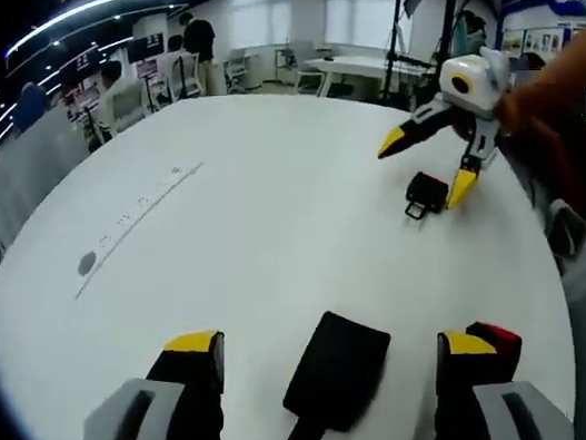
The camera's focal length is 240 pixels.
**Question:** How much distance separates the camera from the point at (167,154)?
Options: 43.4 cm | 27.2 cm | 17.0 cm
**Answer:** 43.4 cm

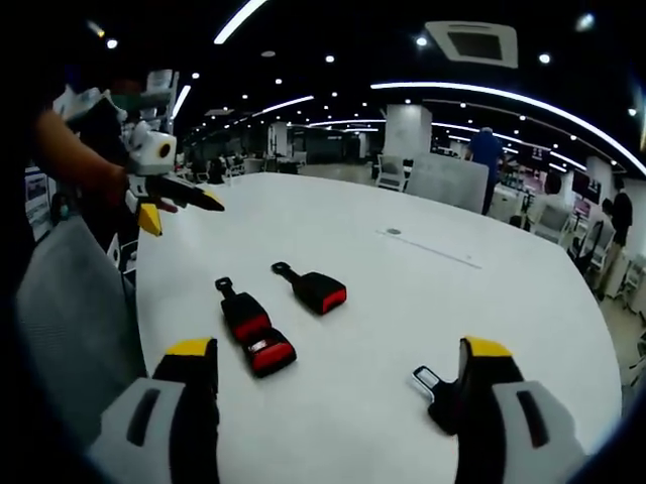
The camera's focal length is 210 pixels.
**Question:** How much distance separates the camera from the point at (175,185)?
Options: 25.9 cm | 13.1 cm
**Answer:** 25.9 cm

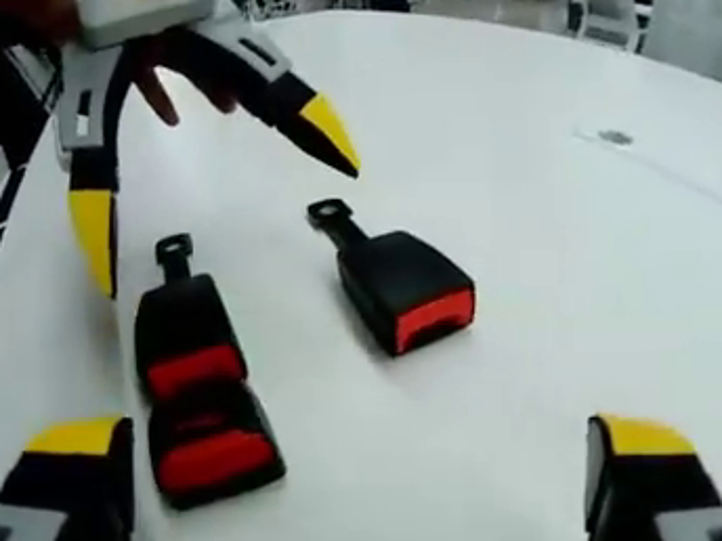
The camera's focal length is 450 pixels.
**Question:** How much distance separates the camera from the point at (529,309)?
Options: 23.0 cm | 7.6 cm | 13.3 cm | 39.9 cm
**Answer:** 23.0 cm

